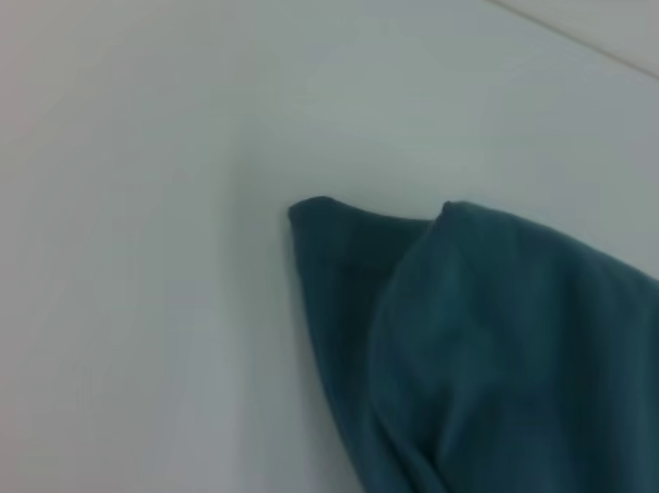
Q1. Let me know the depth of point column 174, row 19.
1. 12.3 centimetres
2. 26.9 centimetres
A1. 2.

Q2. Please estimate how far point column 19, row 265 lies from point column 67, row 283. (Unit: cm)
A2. 1.2 centimetres.

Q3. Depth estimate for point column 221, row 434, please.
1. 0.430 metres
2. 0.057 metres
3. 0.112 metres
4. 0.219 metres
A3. 4.

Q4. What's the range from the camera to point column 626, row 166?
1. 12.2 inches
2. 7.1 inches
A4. 1.

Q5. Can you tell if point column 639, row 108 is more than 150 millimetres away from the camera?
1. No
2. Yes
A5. 2.

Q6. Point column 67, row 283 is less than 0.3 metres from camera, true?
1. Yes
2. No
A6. 1.

